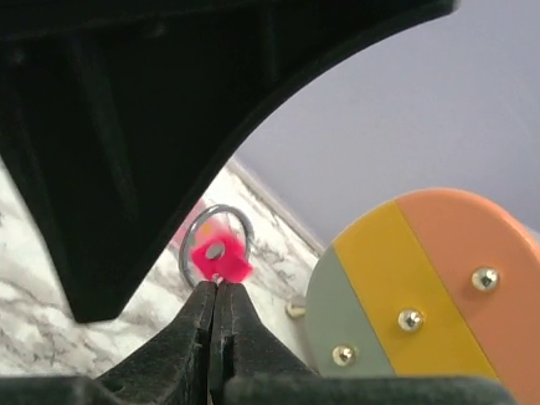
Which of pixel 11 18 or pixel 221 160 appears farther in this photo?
pixel 221 160

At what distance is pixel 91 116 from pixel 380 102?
0.563m

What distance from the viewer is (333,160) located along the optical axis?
67.6 centimetres

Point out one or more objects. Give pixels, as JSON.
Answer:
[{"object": "metal keyring", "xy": [188, 239]}]

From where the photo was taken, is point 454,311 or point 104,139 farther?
point 454,311

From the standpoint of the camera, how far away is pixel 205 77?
11.0 centimetres

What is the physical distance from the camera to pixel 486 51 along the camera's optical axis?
58.0 cm

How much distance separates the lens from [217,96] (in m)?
0.112

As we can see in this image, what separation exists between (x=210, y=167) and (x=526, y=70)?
0.575 metres

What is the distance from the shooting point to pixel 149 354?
0.285 feet

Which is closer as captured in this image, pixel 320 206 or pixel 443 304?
pixel 443 304

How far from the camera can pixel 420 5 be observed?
9.8cm

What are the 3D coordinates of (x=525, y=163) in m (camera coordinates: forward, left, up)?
(0.625, -0.316, 0.048)

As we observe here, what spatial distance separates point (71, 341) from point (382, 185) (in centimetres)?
46.5

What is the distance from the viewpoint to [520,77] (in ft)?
1.917

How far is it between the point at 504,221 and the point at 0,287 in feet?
1.301

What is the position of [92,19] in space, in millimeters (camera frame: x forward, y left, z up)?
(91, 33, 34)

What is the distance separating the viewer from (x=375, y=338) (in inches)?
18.26
